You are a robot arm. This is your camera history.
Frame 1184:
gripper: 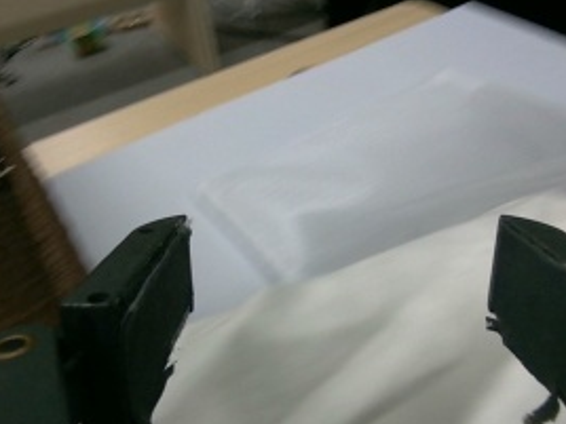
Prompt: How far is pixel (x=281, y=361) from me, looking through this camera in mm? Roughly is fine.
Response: 267

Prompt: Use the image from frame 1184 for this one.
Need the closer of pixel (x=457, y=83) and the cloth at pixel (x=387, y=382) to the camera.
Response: cloth at pixel (x=387, y=382)

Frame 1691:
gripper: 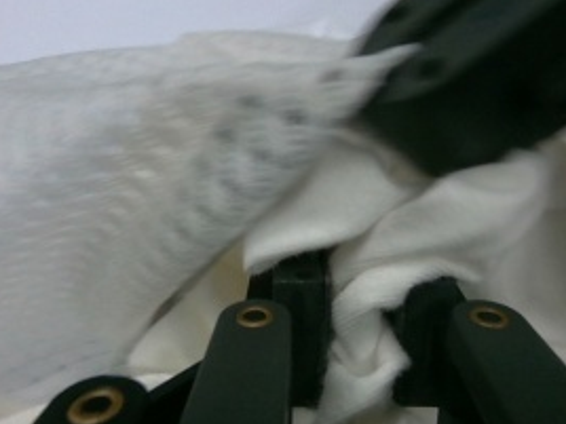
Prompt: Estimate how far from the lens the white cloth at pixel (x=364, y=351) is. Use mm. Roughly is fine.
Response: 82

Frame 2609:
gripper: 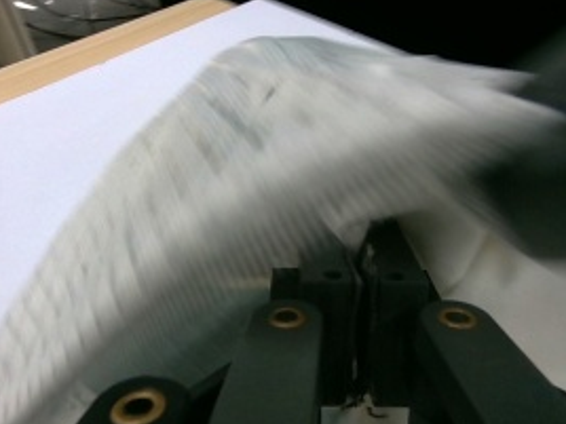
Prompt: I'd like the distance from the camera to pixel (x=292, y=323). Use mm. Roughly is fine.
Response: 72

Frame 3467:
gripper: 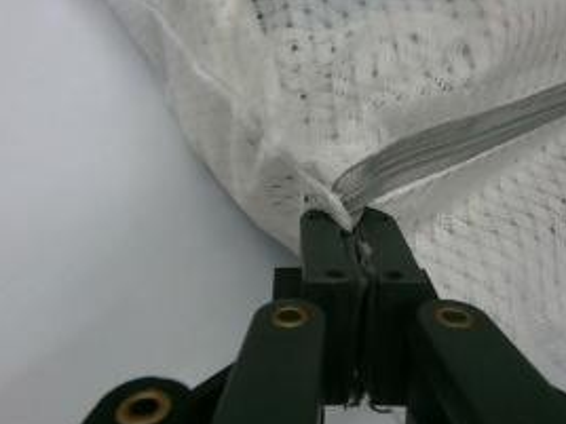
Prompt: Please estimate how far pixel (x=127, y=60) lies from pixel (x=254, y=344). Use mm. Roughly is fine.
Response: 235

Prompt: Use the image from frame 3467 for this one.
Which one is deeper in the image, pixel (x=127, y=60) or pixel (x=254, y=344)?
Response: pixel (x=127, y=60)

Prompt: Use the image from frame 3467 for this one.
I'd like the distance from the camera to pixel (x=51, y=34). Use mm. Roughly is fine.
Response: 260

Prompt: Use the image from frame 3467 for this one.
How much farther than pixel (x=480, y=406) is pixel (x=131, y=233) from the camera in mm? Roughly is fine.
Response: 140

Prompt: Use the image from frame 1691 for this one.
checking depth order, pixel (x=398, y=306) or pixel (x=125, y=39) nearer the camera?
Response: pixel (x=398, y=306)

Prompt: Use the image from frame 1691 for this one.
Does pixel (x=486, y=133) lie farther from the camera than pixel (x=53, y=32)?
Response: no

